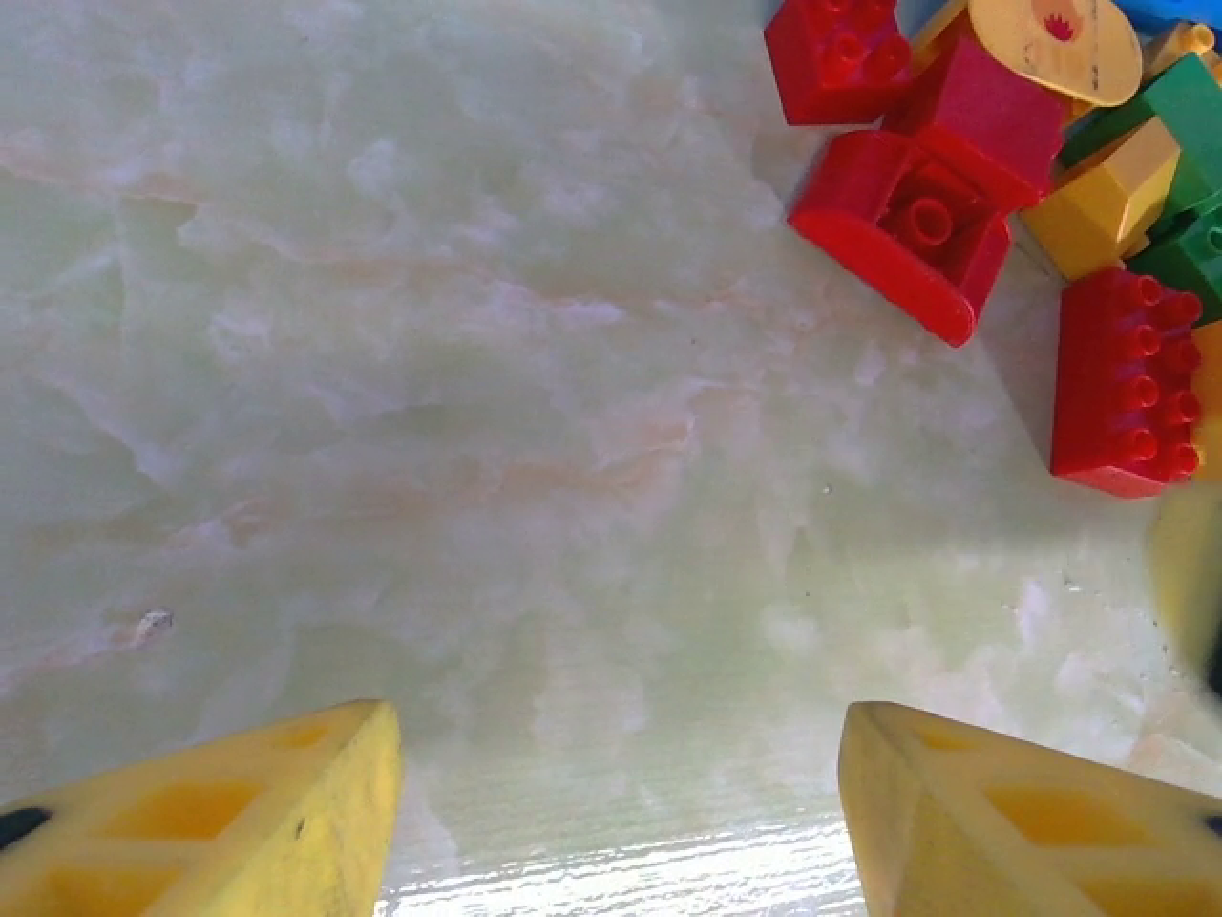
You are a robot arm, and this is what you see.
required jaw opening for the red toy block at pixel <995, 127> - 4.6 centimeters
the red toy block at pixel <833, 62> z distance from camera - 20.4 centimeters
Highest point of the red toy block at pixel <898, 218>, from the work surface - 2.3 centimeters
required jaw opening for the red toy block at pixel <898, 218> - 3.7 centimeters
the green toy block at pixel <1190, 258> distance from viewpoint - 23.5 centimeters
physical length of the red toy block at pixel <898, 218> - 5.8 centimeters
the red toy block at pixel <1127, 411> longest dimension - 6.6 centimeters
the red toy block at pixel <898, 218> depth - 20.5 centimeters
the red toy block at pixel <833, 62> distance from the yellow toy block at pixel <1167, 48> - 13.6 centimeters
